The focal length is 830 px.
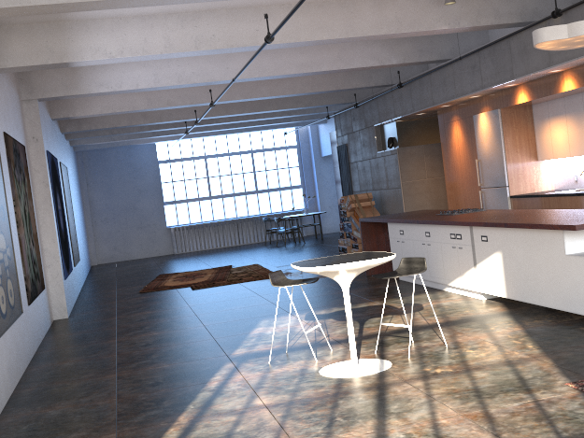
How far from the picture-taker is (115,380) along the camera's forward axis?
7796 mm

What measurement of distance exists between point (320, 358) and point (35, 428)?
260 cm

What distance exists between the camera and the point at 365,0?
36.0ft

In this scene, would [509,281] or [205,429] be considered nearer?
[205,429]

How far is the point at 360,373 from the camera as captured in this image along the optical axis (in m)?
6.82

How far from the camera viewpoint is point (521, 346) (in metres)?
7.10

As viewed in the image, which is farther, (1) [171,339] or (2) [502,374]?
(1) [171,339]

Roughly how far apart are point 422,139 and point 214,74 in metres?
5.34

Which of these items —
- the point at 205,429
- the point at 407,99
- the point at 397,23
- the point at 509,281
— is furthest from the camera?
the point at 407,99

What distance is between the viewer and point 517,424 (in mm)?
4996

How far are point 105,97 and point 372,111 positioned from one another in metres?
5.66

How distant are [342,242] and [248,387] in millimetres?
12121

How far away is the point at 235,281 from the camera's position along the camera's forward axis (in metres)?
15.3

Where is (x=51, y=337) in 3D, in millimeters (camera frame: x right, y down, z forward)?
(-3243, 1604, 11162)

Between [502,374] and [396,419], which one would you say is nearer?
[396,419]

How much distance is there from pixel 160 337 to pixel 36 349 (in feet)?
5.27

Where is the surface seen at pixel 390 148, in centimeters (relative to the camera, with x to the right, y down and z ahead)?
(204, -146, 1724)

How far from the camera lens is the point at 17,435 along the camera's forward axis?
6.22 m

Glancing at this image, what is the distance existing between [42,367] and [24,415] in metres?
2.18

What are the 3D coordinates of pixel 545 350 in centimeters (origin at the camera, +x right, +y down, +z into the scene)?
(210, 109, 682)

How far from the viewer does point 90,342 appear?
33.9 ft

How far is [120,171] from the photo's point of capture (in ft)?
85.2

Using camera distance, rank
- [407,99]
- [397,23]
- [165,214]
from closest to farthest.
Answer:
[397,23]
[407,99]
[165,214]
